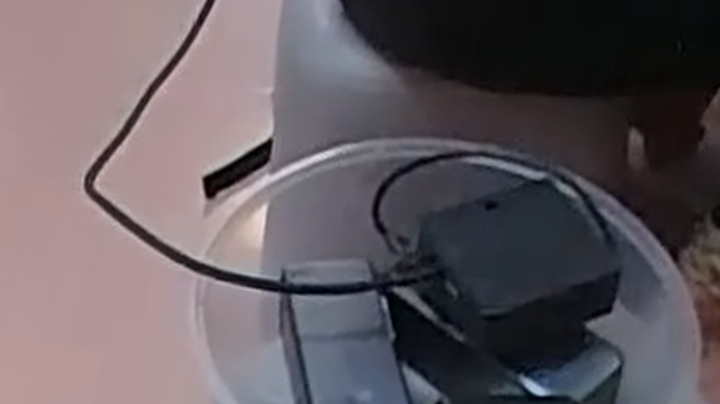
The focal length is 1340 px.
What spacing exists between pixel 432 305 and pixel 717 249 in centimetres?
39.4

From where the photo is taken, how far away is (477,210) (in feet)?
2.249

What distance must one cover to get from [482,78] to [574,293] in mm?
353

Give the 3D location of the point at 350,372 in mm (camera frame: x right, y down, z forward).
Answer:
(-4, 80, 632)

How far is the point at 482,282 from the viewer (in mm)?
664

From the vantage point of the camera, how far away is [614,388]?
0.686 meters

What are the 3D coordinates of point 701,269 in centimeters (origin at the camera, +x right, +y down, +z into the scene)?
(25.5, 5.0, 99.8)

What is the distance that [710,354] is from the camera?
1037 mm

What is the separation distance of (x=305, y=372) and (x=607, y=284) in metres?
0.151

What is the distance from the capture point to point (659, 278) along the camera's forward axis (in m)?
0.660

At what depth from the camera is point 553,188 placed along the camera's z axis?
692 millimetres

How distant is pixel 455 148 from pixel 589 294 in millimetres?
114

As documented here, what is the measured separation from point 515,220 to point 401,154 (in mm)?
75

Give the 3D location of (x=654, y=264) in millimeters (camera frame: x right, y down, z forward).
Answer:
(145, 31, 661)

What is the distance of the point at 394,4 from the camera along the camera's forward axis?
3.024 feet

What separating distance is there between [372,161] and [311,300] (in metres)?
0.114

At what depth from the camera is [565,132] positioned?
1.071 metres

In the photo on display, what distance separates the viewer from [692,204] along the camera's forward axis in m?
1.291
